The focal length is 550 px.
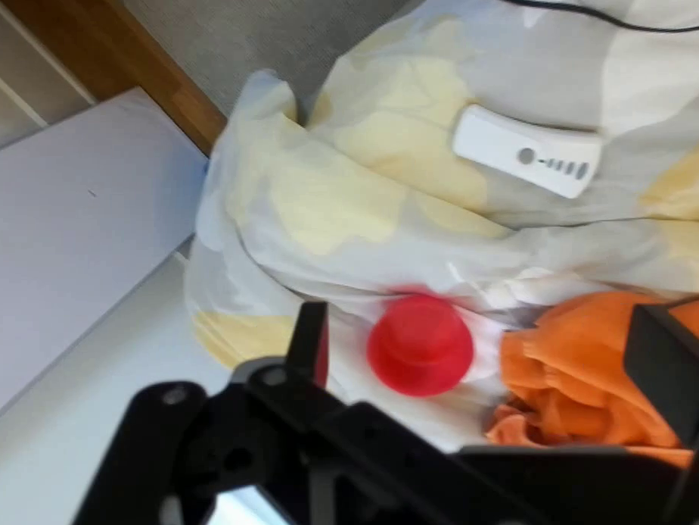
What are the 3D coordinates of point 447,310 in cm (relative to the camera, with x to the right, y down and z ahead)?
(11.0, 5.3, 61.6)

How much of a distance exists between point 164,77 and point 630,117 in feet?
3.95

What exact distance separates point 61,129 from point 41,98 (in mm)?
162

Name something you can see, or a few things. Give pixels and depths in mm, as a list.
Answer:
- red bowl (421, 346): 640 mm

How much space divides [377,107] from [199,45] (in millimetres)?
936

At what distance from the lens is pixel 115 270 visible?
43.05 inches

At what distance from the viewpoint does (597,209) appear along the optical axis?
20.80 inches

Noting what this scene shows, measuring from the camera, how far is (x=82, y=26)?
1380 mm

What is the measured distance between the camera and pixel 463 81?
50.7 centimetres

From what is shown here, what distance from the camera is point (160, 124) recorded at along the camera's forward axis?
4.654ft

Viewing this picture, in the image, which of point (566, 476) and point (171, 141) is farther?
point (171, 141)

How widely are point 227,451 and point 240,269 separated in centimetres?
55.2

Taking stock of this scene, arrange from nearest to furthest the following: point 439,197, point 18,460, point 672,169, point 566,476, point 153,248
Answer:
point 566,476
point 672,169
point 439,197
point 18,460
point 153,248

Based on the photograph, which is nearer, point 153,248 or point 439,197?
point 439,197

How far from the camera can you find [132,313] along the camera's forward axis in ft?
3.59

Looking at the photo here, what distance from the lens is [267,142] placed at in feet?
2.02

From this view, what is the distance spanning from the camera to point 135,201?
48.15 inches

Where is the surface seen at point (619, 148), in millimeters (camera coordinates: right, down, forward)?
(245, -103, 493)
